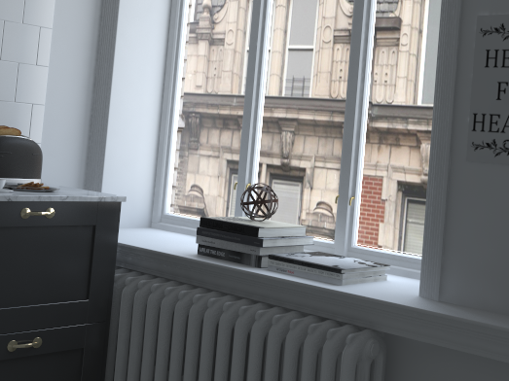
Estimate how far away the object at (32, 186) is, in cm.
326.2
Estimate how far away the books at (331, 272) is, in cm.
305.8
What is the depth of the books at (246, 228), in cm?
330.6
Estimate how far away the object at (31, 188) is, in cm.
325.9
